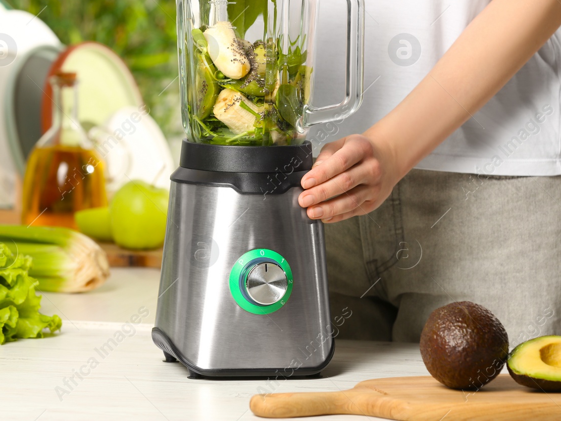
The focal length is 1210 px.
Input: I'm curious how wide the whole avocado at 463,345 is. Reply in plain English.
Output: Just about 0.07 m.
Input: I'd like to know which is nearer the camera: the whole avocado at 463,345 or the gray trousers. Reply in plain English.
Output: The closer one is the whole avocado.
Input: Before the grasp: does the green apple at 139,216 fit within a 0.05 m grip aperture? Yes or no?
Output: no
